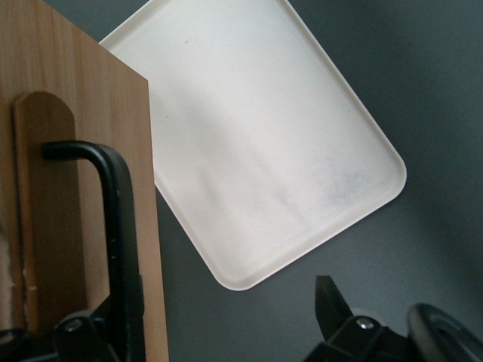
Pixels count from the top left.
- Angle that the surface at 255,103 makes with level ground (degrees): 0°
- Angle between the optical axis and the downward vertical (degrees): 10°
